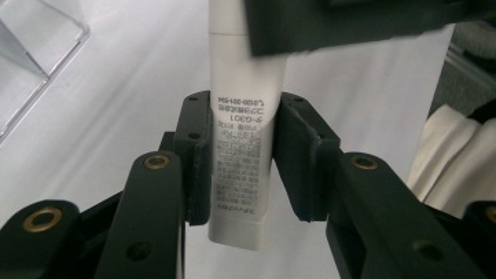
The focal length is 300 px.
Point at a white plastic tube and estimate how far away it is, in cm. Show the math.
Position in the image: (245, 76)
Edges: (210, 104), (277, 103)
Size in the image = √((277 − 210)² + (104 − 103)²) = 67 px
Physical size ≈ 2.1 cm
Depth = focal length × physical size / size in the image = 300 × 2.1 / 67 = 9.4 cm
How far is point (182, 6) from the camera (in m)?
0.21
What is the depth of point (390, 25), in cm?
6.5
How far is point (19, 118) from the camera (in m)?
0.17
